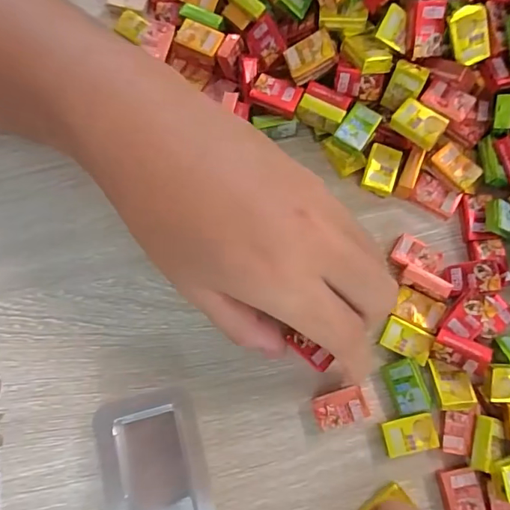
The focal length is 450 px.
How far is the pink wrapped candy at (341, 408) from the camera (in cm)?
22.8
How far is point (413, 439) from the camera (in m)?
0.221
